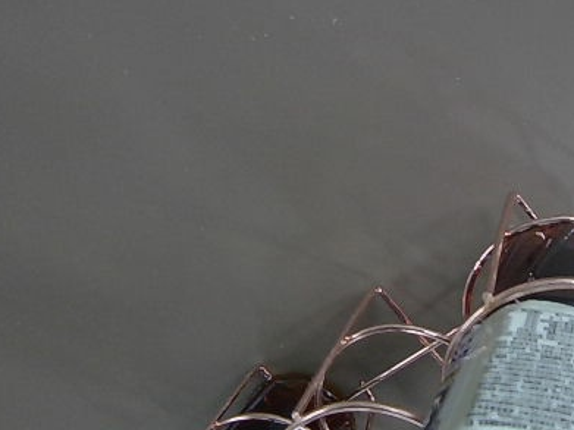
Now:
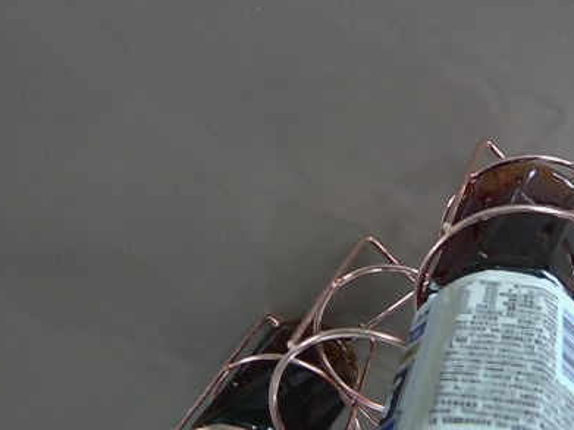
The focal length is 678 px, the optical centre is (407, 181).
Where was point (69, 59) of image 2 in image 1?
[55, 87]
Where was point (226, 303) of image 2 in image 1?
[216, 354]
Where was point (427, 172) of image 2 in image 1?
[444, 221]
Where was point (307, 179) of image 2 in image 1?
[312, 225]
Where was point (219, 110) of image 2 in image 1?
[219, 148]
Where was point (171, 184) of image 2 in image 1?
[161, 225]
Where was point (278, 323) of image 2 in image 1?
[270, 376]
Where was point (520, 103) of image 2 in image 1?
[548, 151]
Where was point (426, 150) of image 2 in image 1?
[443, 197]
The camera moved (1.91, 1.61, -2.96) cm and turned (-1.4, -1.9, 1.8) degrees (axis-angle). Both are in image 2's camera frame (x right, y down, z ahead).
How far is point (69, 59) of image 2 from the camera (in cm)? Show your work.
Match in image 1: (55, 87)
Lens distortion: small
Without the rotation = (55, 87) rotated by (1.4, 1.9, -1.8) degrees = (79, 82)
Parallax in y = 82 − 59 = 23 px
Pixels from centre = 82 − 181 = -99 px
Depth = (focal length × move down − pixels from centre × move ahead) ÷ parallax = (678 × 1.61 − (-99) × (-2.96)) ÷ 23 = (1091.58 − 293.04) ÷ 23 = 798.54 ÷ 23 = 34.7 cm
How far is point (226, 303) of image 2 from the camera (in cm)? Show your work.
Match in image 1: (216, 354)
Lens distortion: small
Without the rotation = (216, 354) rotated by (1.4, 1.9, -1.8) degrees = (246, 341)
Parallax in y = 341 − 303 = 38 px
Pixels from centre = 341 − 181 = 160 px
Depth = (focal length × move down − pixels from centre × move ahead) ÷ parallax = (678 × 1.61 − 160 × (-2.96)) ÷ 38 = (1091.58 − (-473.6)) ÷ 38 = 1565.18 ÷ 38 = 41.2 cm
